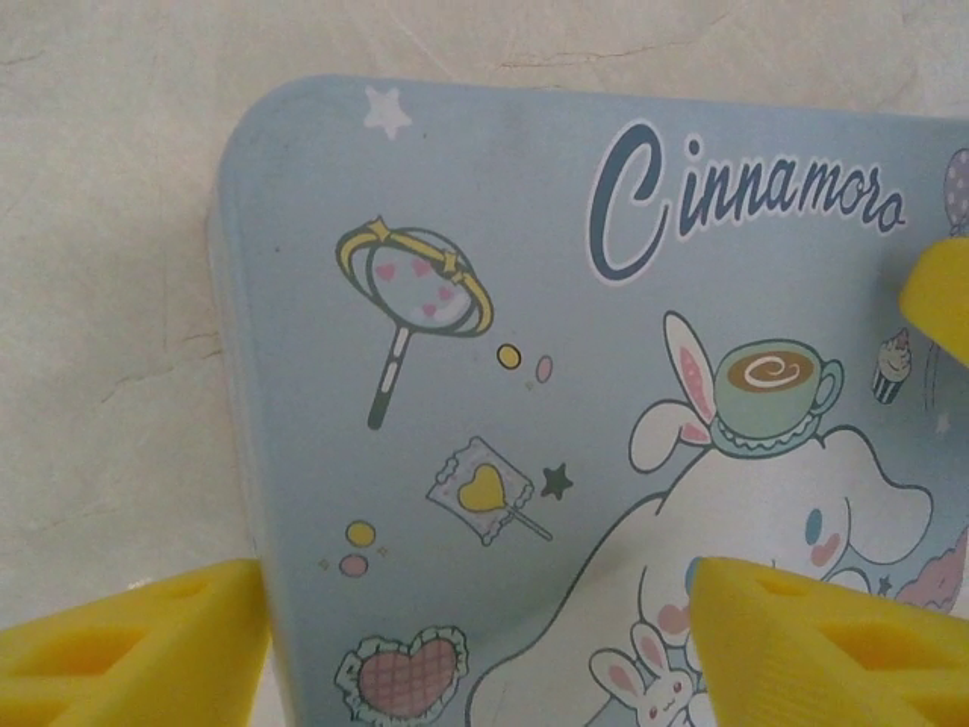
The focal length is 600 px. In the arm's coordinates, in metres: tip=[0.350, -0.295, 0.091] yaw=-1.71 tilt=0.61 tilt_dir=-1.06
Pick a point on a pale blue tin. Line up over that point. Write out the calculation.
Pale blue tin: pixel (454, 303)
Where the gripper would land: (481, 590)
Offset right in the picture ≈ -0.008 m
Offset up in the picture ≈ 0.044 m
Picture right, in the arm's axes = (cos(yaw), sin(yaw)) = (cos(-1.71), sin(-1.71)) = (-0.139, -0.990)
Picture up, in the arm's axes = (-sin(yaw), cos(yaw)) = (0.990, -0.139)
Move = offset right × picture right + offset up × picture up = -0.008 × (-0.139, -0.990) + 0.044 × (0.990, -0.139) = (0.045, 0.002) m
Goal = tip + move = (0.350, -0.295) + (0.045, 0.002) = (0.395, -0.293) m
Length of the move = √(0.045² + 0.002²) = 0.045 m
Already lined up (within 0.02 m)? 0.045 ≥ 0.02, so no
